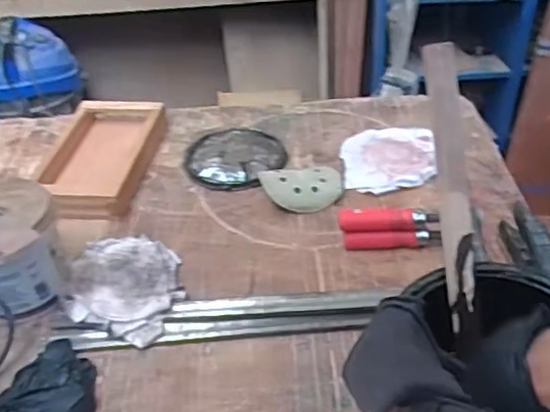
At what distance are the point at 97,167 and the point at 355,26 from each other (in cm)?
114.1

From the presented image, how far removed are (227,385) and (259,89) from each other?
168.2 centimetres

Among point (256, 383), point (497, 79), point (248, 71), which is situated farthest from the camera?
point (248, 71)

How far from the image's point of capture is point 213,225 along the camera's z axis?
2.797 feet

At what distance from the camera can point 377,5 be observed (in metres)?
1.79

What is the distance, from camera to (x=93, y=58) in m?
2.31

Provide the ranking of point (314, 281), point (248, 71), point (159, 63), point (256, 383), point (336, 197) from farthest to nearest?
point (159, 63)
point (248, 71)
point (336, 197)
point (314, 281)
point (256, 383)

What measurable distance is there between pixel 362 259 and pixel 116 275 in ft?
1.00

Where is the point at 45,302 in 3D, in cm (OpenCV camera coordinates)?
(-26.6, 11.2, 74.1)

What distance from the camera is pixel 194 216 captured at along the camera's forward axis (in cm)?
87.3

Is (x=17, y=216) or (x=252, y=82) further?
(x=252, y=82)

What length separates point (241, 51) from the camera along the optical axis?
85.90 inches

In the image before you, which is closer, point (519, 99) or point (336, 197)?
point (336, 197)

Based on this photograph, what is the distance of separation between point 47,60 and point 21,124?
2.967 ft

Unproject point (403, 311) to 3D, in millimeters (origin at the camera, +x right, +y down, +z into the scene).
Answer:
(97, 79, 469)

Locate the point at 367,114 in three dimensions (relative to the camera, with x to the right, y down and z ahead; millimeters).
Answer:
(157, -155, 1058)

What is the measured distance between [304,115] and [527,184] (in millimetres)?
1271

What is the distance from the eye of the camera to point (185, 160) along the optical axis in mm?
970

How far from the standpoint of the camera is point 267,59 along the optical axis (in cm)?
220.0

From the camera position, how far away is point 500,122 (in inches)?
78.99

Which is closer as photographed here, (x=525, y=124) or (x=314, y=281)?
(x=314, y=281)

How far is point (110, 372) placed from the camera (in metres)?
0.68

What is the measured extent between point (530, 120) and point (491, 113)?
0.403 feet
